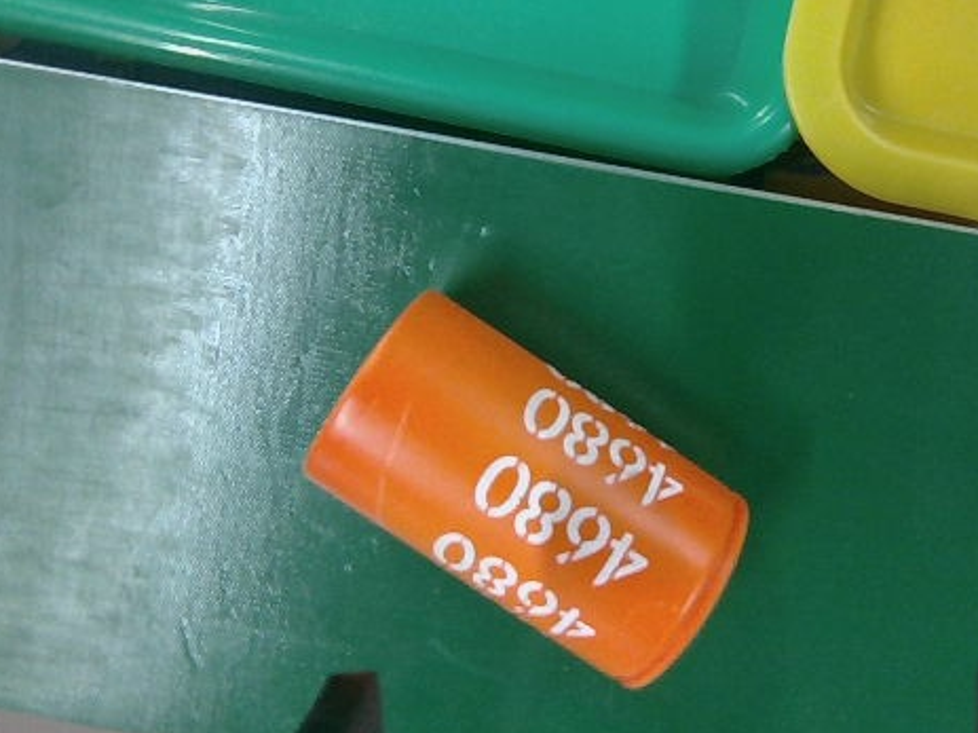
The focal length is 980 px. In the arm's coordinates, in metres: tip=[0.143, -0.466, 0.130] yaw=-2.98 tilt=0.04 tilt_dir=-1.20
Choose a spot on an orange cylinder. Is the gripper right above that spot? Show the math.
Orange cylinder: at (457, 440)
Spot straight below the gripper: (663, 627)
Gap right in the picture ≈ -0.039 m
Gap up in the picture ≈ 0.037 m
Picture right, in the arm's axes = (cos(yaw), sin(yaw)) = (cos(-2.98), sin(-2.98)) = (-0.987, -0.161)
Picture up, in the arm's axes = (-sin(yaw), cos(yaw)) = (0.161, -0.987)
Move = gap right × picture right + gap up × picture up = -0.039 × (-0.987, -0.161) + 0.037 × (0.161, -0.987) = (0.044, -0.030) m
Goal = tip + move = (0.143, -0.466) + (0.044, -0.030) = (0.187, -0.496) m
Distance to move = √(0.044² + (-0.030)²) = 0.053 m
Lined up (within 0.02 m)? 0.053 ≥ 0.02, so no
